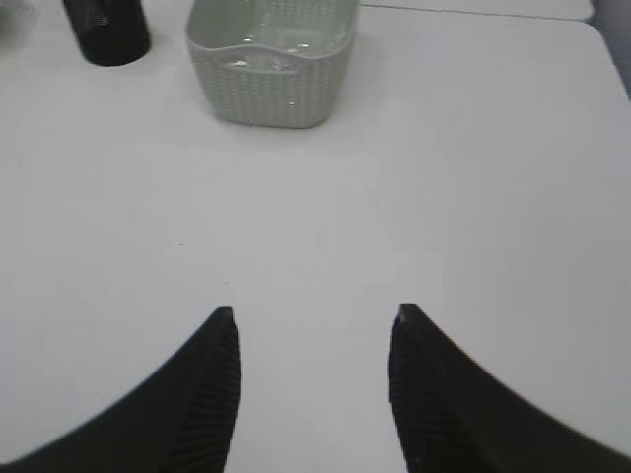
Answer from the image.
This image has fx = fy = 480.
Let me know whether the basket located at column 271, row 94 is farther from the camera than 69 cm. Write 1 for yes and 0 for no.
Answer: 0
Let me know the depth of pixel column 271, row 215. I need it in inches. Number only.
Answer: 16.6
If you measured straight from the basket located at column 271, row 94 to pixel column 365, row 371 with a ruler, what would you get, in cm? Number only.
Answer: 25.4
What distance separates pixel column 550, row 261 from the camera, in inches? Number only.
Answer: 15.5
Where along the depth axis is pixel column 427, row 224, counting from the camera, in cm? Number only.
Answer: 41.6
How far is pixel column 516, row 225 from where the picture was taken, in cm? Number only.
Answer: 41.6
